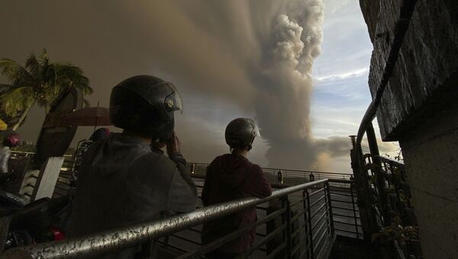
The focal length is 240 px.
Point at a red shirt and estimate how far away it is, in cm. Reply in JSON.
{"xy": [230, 189], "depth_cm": 160.8}
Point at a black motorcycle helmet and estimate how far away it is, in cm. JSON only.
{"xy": [145, 106], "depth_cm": 116.0}
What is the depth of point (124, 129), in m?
1.153
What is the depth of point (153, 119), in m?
1.169
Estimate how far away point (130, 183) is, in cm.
99.4
